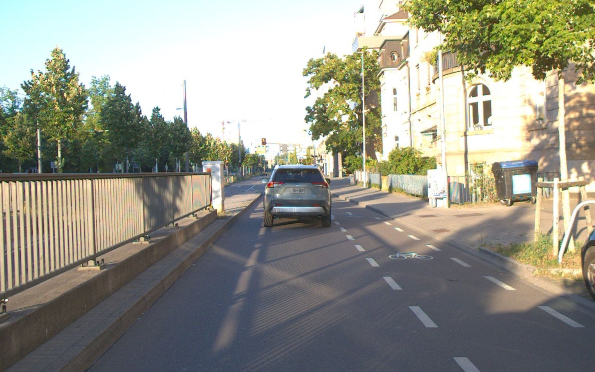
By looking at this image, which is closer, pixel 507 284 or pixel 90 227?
pixel 90 227

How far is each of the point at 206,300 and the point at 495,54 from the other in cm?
671

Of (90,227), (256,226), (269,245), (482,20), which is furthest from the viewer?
(256,226)

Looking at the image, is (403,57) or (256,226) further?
(403,57)

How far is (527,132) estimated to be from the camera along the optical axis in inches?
994

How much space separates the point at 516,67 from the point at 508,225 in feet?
21.7

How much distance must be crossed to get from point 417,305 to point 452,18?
4.67 meters

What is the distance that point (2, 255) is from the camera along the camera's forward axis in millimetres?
4697

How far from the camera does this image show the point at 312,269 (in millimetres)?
10135

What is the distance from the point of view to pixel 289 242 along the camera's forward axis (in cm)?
1406

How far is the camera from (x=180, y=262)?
386 inches

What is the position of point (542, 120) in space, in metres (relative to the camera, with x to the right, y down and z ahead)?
(9.39, -2.38, 24.13)

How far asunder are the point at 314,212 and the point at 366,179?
35110 millimetres

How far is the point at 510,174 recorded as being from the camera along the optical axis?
21.1m

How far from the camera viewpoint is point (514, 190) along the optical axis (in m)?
21.0

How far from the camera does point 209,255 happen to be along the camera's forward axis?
1190 cm

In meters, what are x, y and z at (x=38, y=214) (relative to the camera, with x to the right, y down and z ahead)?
(-2.23, 0.24, 5.42)

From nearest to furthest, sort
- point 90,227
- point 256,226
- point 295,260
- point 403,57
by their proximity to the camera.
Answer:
1. point 90,227
2. point 295,260
3. point 256,226
4. point 403,57

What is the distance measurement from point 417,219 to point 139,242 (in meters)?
11.9

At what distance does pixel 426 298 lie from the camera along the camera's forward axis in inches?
307

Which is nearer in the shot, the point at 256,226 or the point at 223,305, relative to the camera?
the point at 223,305

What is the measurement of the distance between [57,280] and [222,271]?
431 cm

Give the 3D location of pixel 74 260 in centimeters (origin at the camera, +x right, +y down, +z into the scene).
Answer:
(-221, 71, 628)
